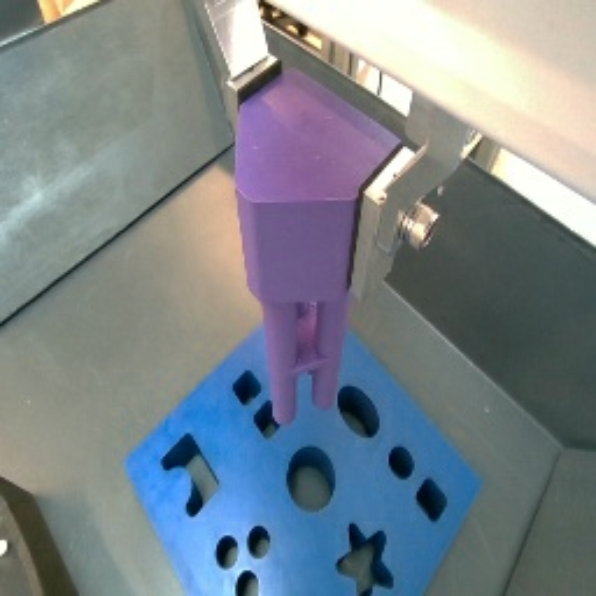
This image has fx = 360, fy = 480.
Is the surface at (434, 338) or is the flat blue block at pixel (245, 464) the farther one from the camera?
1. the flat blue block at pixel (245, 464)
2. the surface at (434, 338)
2
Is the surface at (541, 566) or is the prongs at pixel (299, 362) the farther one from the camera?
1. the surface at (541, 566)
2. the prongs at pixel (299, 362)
1
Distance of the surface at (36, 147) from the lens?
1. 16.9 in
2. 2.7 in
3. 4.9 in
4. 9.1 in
1
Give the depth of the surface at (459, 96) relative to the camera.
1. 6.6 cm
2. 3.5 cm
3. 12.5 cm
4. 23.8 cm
1
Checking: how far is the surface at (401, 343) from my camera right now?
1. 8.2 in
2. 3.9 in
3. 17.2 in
3
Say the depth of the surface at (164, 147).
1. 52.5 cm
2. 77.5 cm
1
